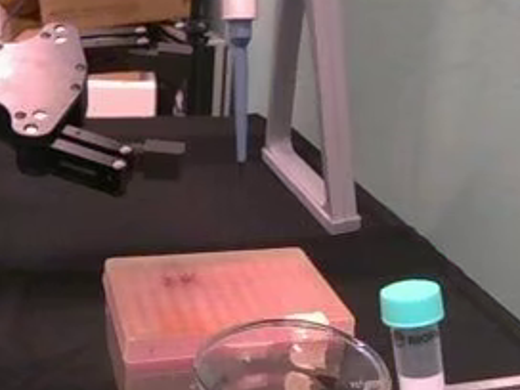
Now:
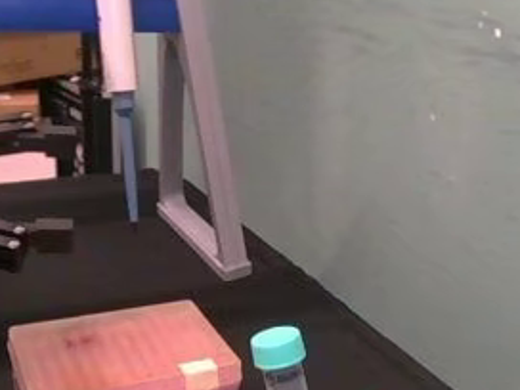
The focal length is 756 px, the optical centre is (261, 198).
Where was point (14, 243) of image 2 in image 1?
[119, 163]
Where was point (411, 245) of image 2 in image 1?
out of view
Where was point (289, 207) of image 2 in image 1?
[394, 167]
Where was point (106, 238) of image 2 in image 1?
[209, 179]
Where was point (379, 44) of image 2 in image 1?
out of view
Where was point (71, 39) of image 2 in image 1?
out of view
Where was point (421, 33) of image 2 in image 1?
out of view
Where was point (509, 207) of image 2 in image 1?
out of view
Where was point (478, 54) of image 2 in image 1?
out of view
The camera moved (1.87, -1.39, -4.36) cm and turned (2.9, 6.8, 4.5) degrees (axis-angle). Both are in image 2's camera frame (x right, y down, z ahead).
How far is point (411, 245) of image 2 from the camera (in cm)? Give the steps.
Same point in image 1: out of view, so can't triangulate
Depth by eye ≈ 97.4 cm
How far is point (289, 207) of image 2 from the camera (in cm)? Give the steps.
Same point in image 1: (394, 167)
Lens distortion: small
Without the rotation = (394, 167) rotated by (-2.9, -6.8, -4.5) degrees = (302, 199)
Shift in x = 302 − 289 = 13 px
Pixels from centre = 302 − 261 = 41 px
Depth = (focal length × move right − pixels from centre × move ahead) / shift = (756 × 1.87 − 41 × (-4.36)) / 13 = (1413.72 − (-178.76)) / 13 = 1592.48 / 13 = 122.5 cm
